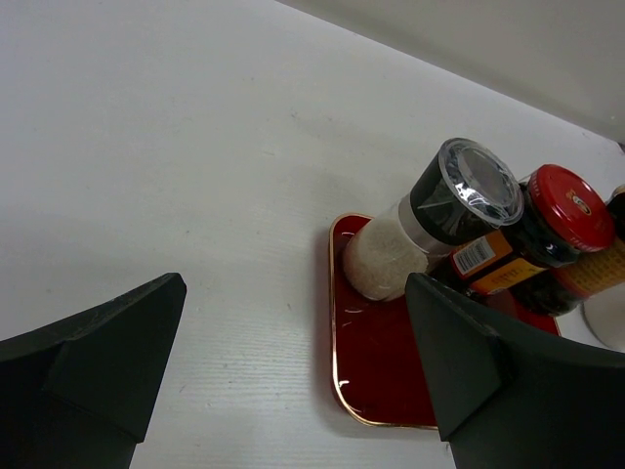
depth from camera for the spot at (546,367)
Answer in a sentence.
The picture puts the spot at (546,367) at a depth of 2.5 in.
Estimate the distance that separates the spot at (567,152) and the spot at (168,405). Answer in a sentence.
Between the spot at (567,152) and the spot at (168,405), the distance is 27.0 in.
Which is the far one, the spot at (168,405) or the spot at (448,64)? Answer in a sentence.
Comparing the spot at (168,405) with the spot at (448,64), the object at greater depth is the spot at (448,64).
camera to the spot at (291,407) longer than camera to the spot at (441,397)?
Yes.
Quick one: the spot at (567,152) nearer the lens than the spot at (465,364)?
No.
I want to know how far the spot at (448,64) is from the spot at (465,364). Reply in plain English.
Straight-line distance, the spot at (448,64) to the spot at (465,364): 24.7 in.
